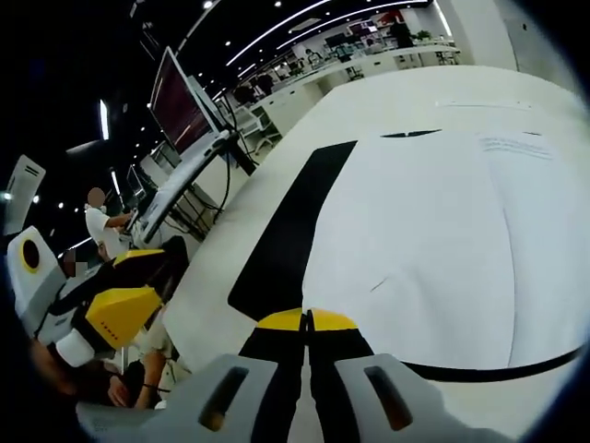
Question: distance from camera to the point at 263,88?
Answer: 3894 millimeters.

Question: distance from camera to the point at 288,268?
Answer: 212 millimeters.

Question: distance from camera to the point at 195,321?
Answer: 233 millimeters.

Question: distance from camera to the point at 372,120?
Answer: 350 millimeters.

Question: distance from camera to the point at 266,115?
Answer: 2700 millimeters.

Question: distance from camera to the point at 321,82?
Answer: 2308 millimeters.

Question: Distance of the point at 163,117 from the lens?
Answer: 394 millimeters.

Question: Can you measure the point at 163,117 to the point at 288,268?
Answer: 563 millimeters.

